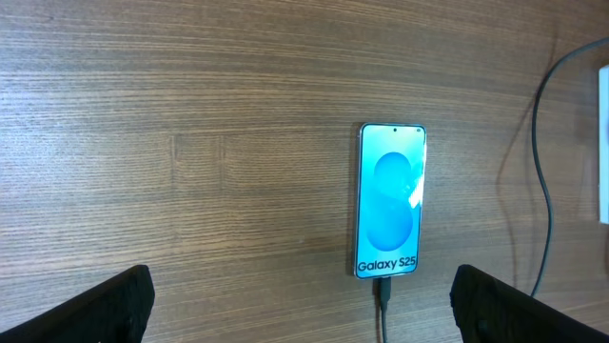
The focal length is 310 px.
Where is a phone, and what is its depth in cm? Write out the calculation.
Location: (392, 142)
Edges: (386, 276), (393, 124)
Apparent size = sqrt((393 - 386)^2 + (276 - 124)^2) = 152 px
Real size ≈ 14.5 cm
Distance from the camera = focal length * real size / apparent size = 310 * 14.5 / 152 = 29.6 cm
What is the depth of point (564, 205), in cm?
38.6
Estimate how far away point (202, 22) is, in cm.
23.5
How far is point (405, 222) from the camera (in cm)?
30.0
